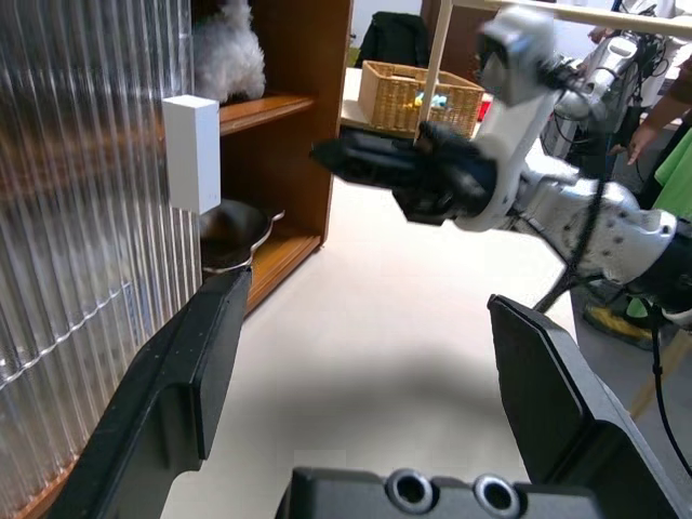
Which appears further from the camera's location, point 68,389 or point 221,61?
point 221,61

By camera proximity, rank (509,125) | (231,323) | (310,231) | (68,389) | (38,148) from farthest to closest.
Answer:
(310,231), (509,125), (68,389), (38,148), (231,323)

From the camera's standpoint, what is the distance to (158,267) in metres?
0.222

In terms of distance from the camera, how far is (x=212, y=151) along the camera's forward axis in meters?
0.200

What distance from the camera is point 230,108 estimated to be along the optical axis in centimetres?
28.3

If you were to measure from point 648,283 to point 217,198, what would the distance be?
285mm

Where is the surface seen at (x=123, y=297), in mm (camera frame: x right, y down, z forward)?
(-107, 18, 205)

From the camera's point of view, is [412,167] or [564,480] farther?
[412,167]

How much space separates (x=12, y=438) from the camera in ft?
0.563

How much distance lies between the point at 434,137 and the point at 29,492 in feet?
0.895

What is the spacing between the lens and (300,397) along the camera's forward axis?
303 millimetres

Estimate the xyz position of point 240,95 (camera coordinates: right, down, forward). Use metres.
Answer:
(-0.075, -0.119, 0.303)

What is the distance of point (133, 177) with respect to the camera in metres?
0.187

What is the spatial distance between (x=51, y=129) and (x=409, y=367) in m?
0.278

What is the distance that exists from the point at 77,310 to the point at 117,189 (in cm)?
5.4

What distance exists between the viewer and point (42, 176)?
14.7cm

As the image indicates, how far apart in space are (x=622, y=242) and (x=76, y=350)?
323mm

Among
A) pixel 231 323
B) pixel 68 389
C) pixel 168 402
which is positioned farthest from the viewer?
pixel 68 389

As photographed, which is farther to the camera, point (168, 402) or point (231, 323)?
point (231, 323)

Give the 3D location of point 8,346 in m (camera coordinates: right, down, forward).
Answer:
(-0.125, 0.032, 0.156)

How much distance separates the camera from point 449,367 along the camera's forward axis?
34.2cm

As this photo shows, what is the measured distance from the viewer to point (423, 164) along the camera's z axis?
26.3 centimetres

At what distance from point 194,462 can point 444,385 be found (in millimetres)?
275
